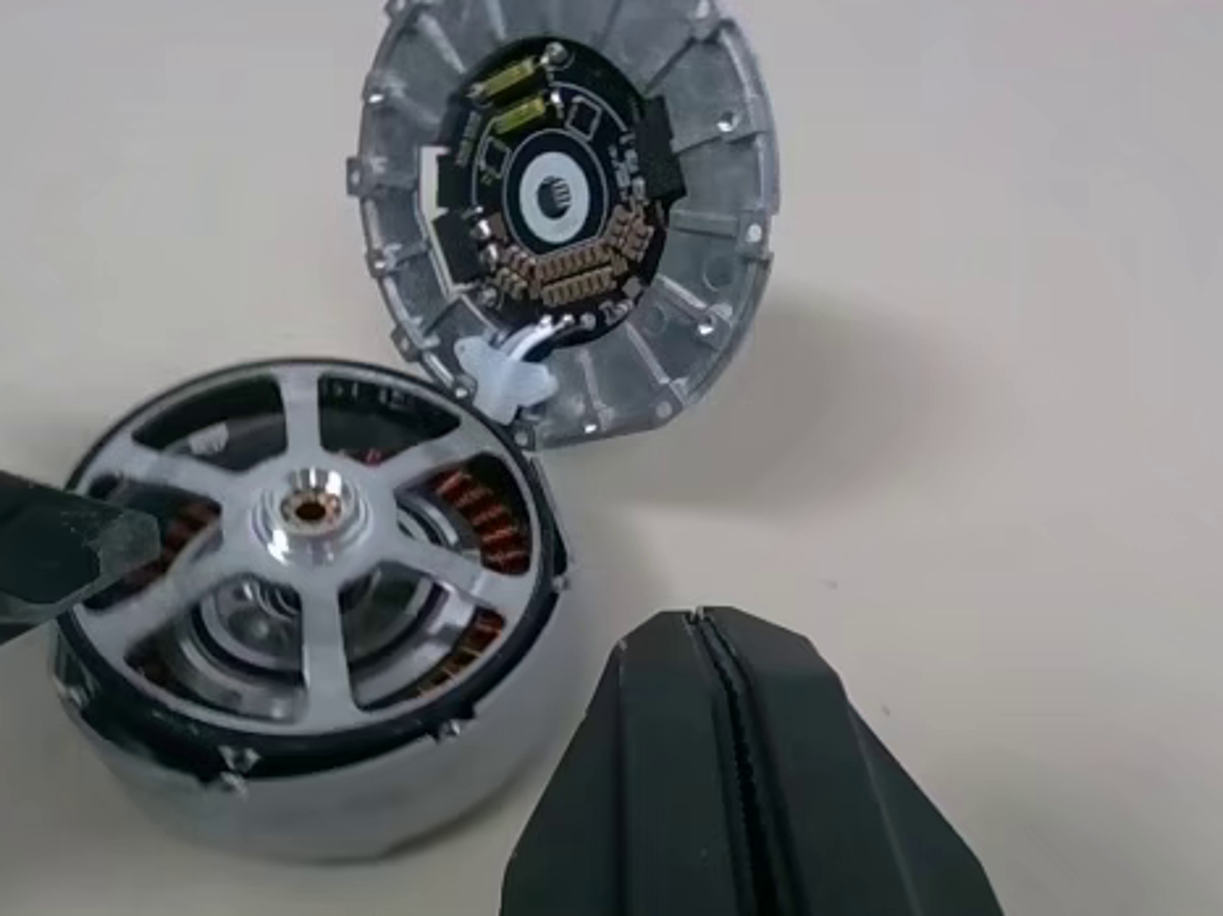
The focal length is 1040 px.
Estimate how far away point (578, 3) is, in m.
0.18
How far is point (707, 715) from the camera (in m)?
0.07
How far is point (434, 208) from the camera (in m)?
0.20
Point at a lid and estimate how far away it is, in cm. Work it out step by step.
Position in the image: (565, 169)
Opposite edges: (364, 224), (771, 118)
Apparent size = sqrt((771 - 364)**2 + (224 - 118)**2) = 421 px
Physical size ~ 8.1 cm
Distance from the camera = focal length * physical size / apparent size = 1040 * 8.1 / 421 = 20.0 cm
